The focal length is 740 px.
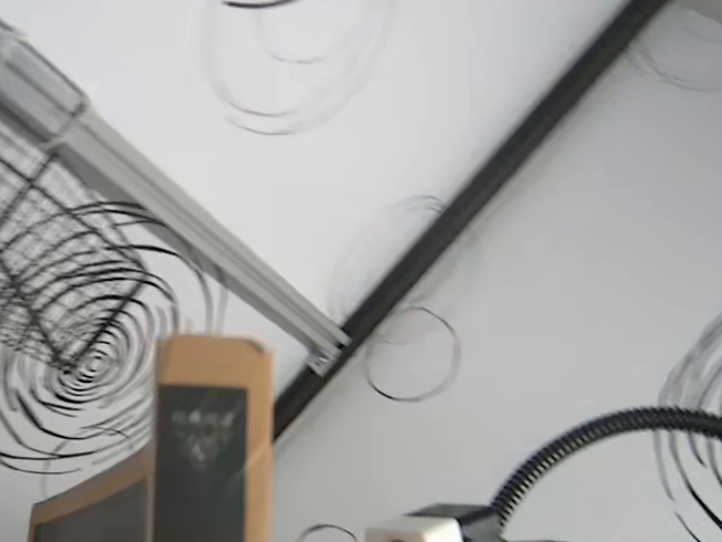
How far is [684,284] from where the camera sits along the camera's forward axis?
35.32 inches

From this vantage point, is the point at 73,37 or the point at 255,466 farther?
the point at 73,37

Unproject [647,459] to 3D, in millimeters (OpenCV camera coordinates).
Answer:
(291, 192, 836)

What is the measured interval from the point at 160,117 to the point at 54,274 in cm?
16.4

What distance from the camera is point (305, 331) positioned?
3.005ft

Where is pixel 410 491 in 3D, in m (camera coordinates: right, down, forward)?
(0.058, 0.254, 0.907)

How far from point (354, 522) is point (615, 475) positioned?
0.970 ft

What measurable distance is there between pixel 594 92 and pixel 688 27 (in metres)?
0.109

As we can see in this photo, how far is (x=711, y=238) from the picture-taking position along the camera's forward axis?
2.978ft

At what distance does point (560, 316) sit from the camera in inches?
36.67

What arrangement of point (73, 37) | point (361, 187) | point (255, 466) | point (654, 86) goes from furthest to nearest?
point (654, 86) → point (361, 187) → point (73, 37) → point (255, 466)

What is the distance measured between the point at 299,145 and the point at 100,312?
0.250 metres

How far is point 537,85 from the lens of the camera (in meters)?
1.017

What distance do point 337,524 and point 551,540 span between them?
25.1 cm

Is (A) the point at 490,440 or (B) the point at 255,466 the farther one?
(A) the point at 490,440

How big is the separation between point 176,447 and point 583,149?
982 millimetres

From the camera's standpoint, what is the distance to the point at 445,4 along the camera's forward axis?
82.3 centimetres

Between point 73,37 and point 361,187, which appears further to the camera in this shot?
point 361,187

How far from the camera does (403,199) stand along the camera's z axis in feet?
3.096

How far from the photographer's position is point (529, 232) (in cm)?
99.2

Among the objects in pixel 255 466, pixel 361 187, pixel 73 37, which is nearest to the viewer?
pixel 255 466

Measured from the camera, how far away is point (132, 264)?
2.350 ft

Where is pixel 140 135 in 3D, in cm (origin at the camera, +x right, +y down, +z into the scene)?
(-18.8, -10.4, 63.4)
